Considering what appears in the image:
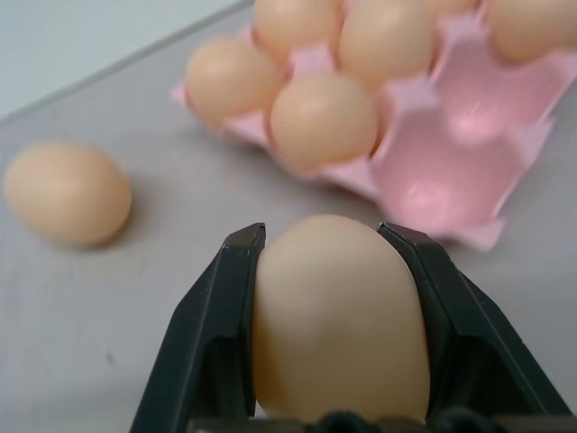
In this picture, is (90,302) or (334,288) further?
(90,302)

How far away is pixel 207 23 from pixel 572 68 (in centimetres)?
20.1

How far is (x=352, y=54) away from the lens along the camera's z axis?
0.457 feet

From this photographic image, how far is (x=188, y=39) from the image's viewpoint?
22.2 cm

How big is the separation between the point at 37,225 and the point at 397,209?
129 millimetres

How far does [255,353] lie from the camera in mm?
70

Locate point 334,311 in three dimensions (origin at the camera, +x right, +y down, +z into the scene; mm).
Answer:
(9, 18, 68)

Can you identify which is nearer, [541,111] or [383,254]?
[383,254]

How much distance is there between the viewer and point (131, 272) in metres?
0.135

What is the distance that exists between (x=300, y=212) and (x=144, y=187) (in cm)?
7.2

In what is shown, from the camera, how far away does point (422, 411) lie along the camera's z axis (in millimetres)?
65

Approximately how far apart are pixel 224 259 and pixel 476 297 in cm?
5.1

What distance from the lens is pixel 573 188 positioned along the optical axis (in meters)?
0.139

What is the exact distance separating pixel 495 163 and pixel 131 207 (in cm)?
14.3

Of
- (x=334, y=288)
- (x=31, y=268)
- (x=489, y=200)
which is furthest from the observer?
(x=31, y=268)

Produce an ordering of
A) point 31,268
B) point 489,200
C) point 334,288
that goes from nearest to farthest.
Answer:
1. point 334,288
2. point 489,200
3. point 31,268

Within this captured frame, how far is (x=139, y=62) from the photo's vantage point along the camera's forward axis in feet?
0.701

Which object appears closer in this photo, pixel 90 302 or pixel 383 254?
pixel 383 254

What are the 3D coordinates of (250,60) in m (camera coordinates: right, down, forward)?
(-0.015, -0.061, 0.136)

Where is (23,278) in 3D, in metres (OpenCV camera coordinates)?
(-0.104, 0.023, 0.137)

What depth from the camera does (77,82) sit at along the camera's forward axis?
208 mm

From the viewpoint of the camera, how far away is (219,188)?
0.154 m

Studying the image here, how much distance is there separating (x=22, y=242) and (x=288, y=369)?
0.138 m
